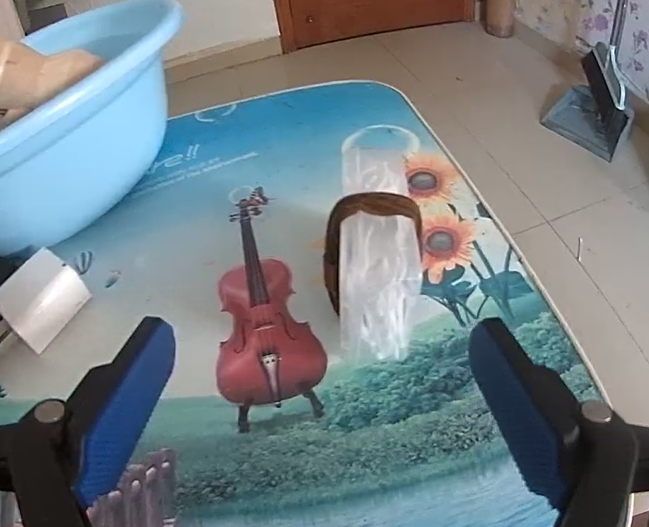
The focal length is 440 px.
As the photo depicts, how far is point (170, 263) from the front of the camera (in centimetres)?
21.6

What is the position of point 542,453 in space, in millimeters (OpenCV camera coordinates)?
(41, 38, 71)

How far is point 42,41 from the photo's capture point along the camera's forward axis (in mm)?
287

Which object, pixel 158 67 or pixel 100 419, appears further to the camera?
pixel 158 67

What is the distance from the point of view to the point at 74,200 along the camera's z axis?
0.685ft

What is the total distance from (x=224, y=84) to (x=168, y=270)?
1.456 metres

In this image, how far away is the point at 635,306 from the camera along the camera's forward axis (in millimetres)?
734

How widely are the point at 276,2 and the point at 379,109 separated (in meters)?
1.453

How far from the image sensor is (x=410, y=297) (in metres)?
0.136

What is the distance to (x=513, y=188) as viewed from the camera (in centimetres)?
98.9

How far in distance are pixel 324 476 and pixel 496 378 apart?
7.6 centimetres

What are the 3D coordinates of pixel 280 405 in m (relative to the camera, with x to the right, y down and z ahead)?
(-0.017, 0.055, 0.160)

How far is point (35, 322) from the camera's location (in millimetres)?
173

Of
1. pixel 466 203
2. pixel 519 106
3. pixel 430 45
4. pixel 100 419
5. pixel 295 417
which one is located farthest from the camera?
pixel 430 45

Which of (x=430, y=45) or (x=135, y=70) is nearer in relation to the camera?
(x=135, y=70)

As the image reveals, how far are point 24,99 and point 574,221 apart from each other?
1.035m

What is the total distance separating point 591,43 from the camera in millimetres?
1137

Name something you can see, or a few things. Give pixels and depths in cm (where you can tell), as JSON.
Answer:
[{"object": "basin", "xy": [44, 157], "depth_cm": 17.6}, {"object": "white block", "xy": [40, 299], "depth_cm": 17.5}, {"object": "brown band", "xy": [376, 202]}]
